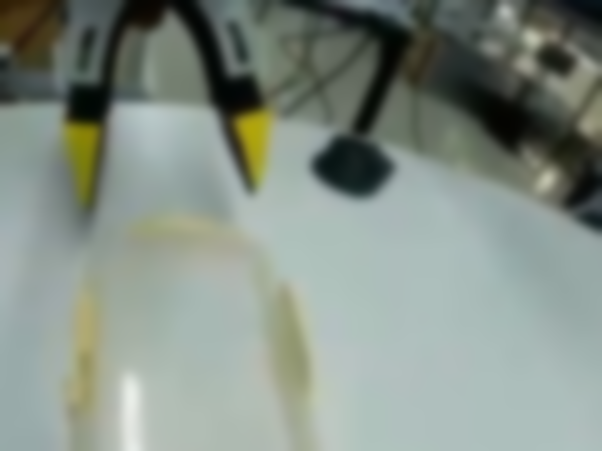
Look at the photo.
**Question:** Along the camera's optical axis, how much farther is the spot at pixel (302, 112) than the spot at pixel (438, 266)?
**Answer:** around 205.8 centimeters

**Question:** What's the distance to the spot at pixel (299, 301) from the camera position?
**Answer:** around 25.5 centimeters

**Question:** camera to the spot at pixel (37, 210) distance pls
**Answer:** around 24.3 centimeters

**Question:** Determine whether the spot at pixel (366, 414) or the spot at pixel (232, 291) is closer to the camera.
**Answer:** the spot at pixel (366, 414)

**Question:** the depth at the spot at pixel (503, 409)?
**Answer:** around 25.1 centimeters

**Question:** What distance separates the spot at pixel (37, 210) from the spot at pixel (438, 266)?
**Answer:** around 30.6 centimeters

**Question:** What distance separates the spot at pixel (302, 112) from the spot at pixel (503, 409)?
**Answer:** around 228.8 centimeters

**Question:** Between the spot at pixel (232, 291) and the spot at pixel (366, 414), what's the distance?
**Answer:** around 10.3 centimeters

